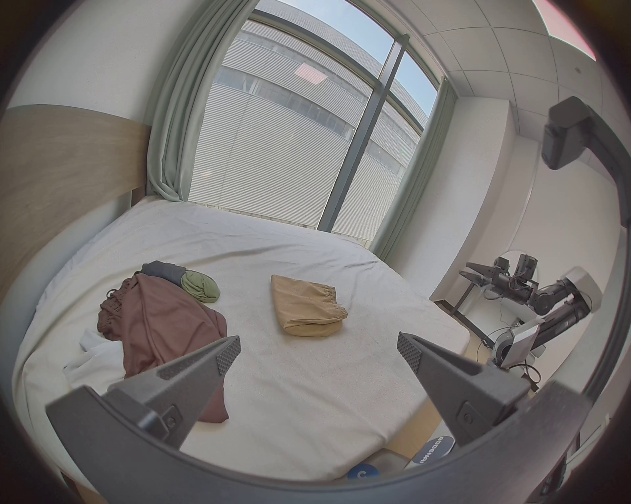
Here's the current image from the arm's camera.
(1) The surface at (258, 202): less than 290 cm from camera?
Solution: Yes
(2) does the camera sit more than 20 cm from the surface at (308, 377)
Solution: Yes
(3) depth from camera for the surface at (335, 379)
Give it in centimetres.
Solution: Around 37.7 cm
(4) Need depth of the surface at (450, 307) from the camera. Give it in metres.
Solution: Around 1.982 m
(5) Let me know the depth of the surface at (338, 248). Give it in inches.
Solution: Around 53.9 in
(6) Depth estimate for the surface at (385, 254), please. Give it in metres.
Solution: Around 2.122 m
